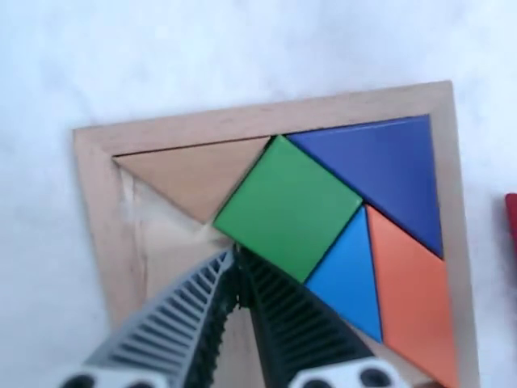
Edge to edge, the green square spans 1.4 inches.
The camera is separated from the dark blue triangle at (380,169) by 4.7 inches.
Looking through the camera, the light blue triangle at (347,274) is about 4.7 inches away.
